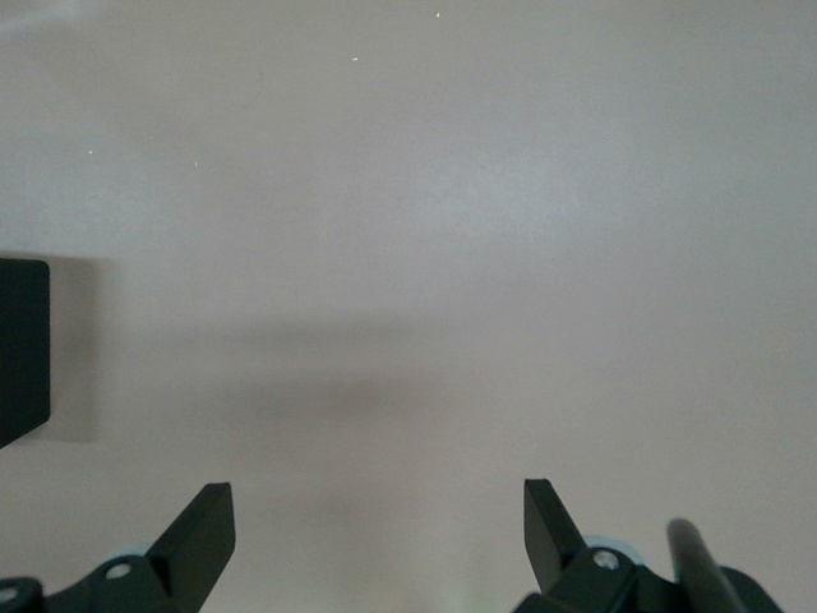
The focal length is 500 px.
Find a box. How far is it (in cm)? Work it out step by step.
Location: (23, 345)
Edges: (25, 259), (25, 434)
Size in the image = 434 − 259 = 175 px
Real size ≈ 22.4 cm
Depth = focal length × real size / size in the image = 500 × 22.4 / 175 = 64.0 cm
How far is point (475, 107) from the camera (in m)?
0.607
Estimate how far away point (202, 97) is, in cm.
61.9
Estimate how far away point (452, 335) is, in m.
0.641
